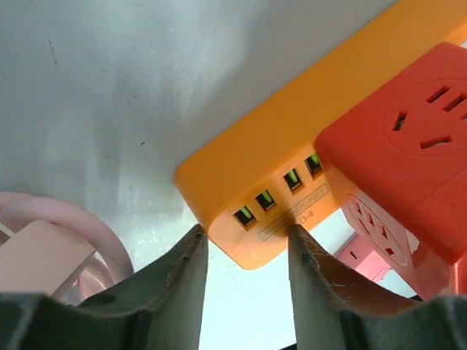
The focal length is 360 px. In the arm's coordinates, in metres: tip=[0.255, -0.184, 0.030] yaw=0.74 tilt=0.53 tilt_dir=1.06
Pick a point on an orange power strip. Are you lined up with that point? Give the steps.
Orange power strip: at (253, 188)
Where the gripper would land: (248, 232)
Error right in the image ≈ -0.003 m
Error up in the image ≈ 0.032 m
Image right, in the arm's axes = (cos(yaw), sin(yaw)) = (cos(0.74), sin(0.74)) = (0.738, 0.674)
Image up, in the arm's axes = (-sin(yaw), cos(yaw)) = (-0.674, 0.738)
Move = error right × image right + error up × image up = -0.003 × (0.738, 0.674) + 0.032 × (-0.674, 0.738) = (-0.024, 0.022) m
New position = tip + move = (0.255, -0.184) + (-0.024, 0.022) = (0.231, -0.162) m
Length of the move = √((-0.024)² + 0.022²) = 0.033 m
Lined up (within 0.02 m)? 0.033 ≥ 0.02, so no
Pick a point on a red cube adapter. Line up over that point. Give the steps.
Red cube adapter: at (462, 157)
Where the gripper would land: (248, 232)
Error right in the image ≈ 0.035 m
Error up in the image ≈ 0.058 m
Image right, in the arm's axes = (cos(yaw), sin(yaw)) = (cos(0.74), sin(0.74)) = (0.738, 0.674)
Image up, in the arm's axes = (-sin(yaw), cos(yaw)) = (-0.674, 0.738)
Move = error right × image right + error up × image up = 0.035 × (0.738, 0.674) + 0.058 × (-0.674, 0.738) = (-0.013, 0.066) m
New position = tip + move = (0.255, -0.184) + (-0.013, 0.066) = (0.242, -0.118) m
Length of the move = √((-0.013)² + 0.066²) = 0.067 m
Lined up already (within 0.02 m)? 0.067 ≥ 0.02, so no
